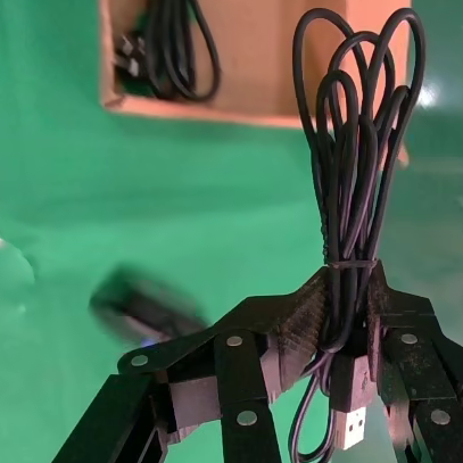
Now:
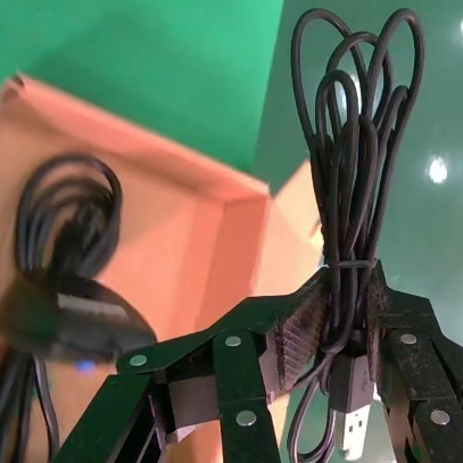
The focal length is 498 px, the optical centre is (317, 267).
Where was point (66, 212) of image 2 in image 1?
out of view
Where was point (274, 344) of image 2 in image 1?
on the gripper
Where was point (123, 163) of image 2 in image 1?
out of view
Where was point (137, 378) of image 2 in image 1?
on the gripper
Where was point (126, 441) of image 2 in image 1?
on the gripper
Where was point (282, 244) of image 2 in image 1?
out of view
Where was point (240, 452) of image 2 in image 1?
on the gripper
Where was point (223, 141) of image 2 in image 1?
out of view
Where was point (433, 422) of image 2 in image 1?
on the gripper
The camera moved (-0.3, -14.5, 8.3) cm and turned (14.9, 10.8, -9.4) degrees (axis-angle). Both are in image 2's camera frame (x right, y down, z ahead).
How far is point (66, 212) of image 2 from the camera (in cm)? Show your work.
In image 1: out of view, so can't triangulate
Estimated depth: about 29.0 cm
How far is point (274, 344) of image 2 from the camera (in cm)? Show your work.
In image 1: it moves with the camera, so can't triangulate
Estimated depth: about 11.9 cm
